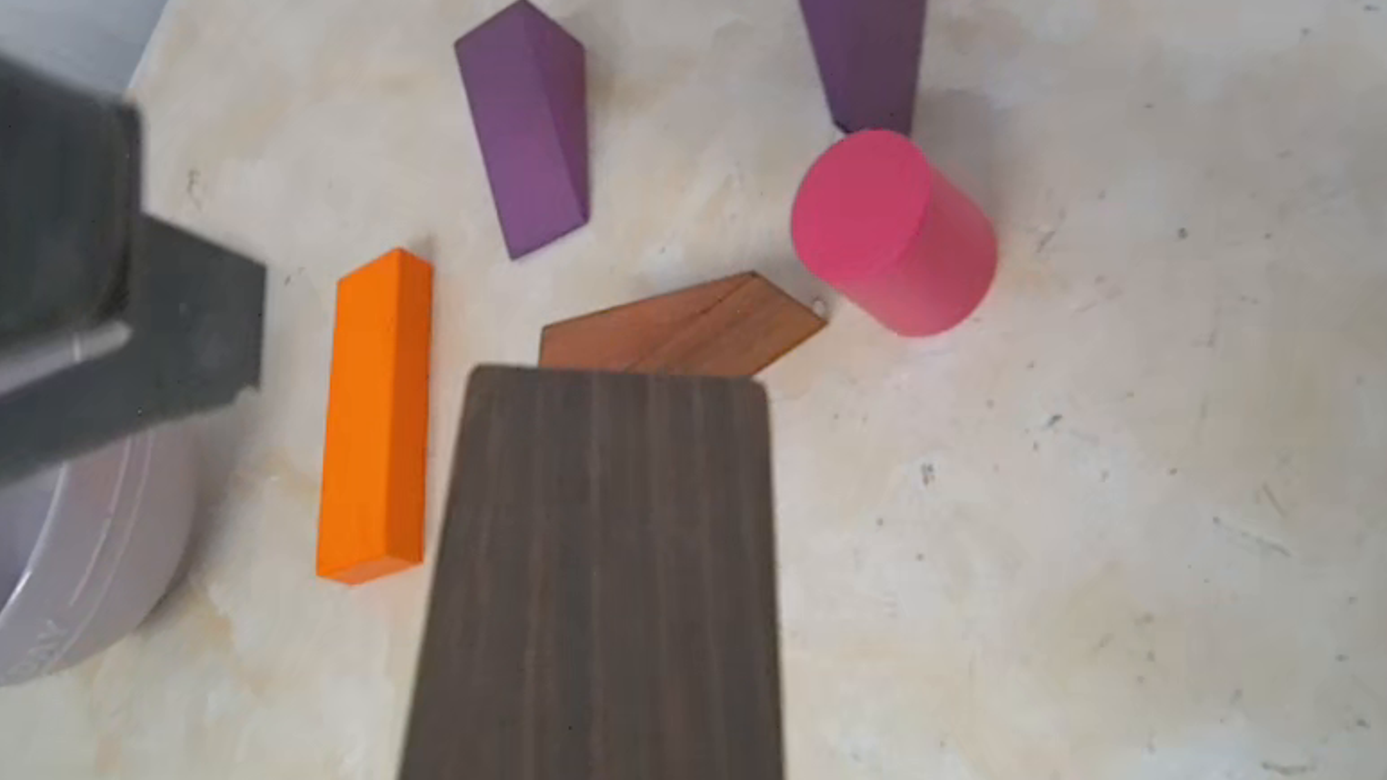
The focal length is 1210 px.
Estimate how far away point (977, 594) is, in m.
0.221
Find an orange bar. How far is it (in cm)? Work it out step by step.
Pixel: (374, 415)
Opposite edges: (369, 579), (385, 255)
Apparent span = √((385 − 369)² + (579 − 255)²) = 324 px
True span ≈ 8.8 cm
Depth = focal length × true span ÷ apparent span = 1210 × 8.8 ÷ 324 = 32.9 cm
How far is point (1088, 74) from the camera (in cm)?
24.1
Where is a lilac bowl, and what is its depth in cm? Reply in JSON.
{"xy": [42, 563], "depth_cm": 33.6}
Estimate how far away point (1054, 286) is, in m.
0.230
